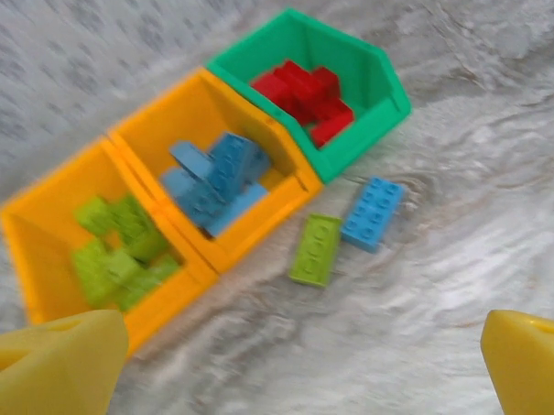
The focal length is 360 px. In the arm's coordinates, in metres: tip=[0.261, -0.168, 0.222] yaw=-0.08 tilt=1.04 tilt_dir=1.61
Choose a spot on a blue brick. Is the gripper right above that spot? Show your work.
Blue brick: at (373, 214)
Going straight down, the gripper lands at: (357, 396)
Gap right in the image ≈ 0.026 m
Gap up in the image ≈ 0.138 m
Image right, in the arm's axes = (cos(yaw), sin(yaw)) = (cos(-0.08), sin(-0.08)) = (0.997, -0.080)
Image up, in the arm's axes = (-sin(yaw), cos(yaw)) = (0.080, 0.997)
Move = gap right · image right + gap up · image up = 0.026 · (0.997, -0.080) + 0.138 · (0.080, 0.997) = (0.037, 0.136) m
Goal = tip + move = (0.261, -0.168) + (0.037, 0.136) = (0.298, -0.032) m
Distance to move = √(0.037² + 0.136²) = 0.141 m
Lined up (within 0.02 m)? 0.141 ≥ 0.02, so no
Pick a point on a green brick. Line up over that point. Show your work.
Green brick: at (316, 248)
Going straight down, the gripper lands at: (357, 396)
Gap right in the image ≈ -0.025 m
Gap up in the image ≈ 0.115 m
Image right, in the arm's axes = (cos(yaw), sin(yaw)) = (cos(-0.08), sin(-0.08)) = (0.997, -0.080)
Image up, in the arm's axes = (-sin(yaw), cos(yaw)) = (0.080, 0.997)
Move = gap right · image right + gap up · image up = -0.025 · (0.997, -0.080) + 0.115 · (0.080, 0.997) = (-0.016, 0.117) m
Goal = tip + move = (0.261, -0.168) + (-0.016, 0.117) = (0.245, -0.051) m
Distance to move = √((-0.016)² + 0.117²) = 0.118 m
Already lined up (within 0.02 m)? 0.118 ≥ 0.02, so no
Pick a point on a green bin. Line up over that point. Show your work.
Green bin: at (366, 67)
Going straight down, the gripper lands at: (357, 396)
Gap right in the image ≈ 0.037 m
Gap up in the image ≈ 0.279 m
Image right, in the arm's axes = (cos(yaw), sin(yaw)) = (cos(-0.08), sin(-0.08)) = (0.997, -0.080)
Image up, in the arm's axes = (-sin(yaw), cos(yaw)) = (0.080, 0.997)
Move = gap right · image right + gap up · image up = 0.037 · (0.997, -0.080) + 0.279 · (0.080, 0.997) = (0.059, 0.275) m
Goal = tip + move = (0.261, -0.168) + (0.059, 0.275) = (0.320, 0.107) m
Distance to move = √(0.059² + 0.275²) = 0.281 m
Already lined up (within 0.02 m)? 0.281 ≥ 0.02, so no
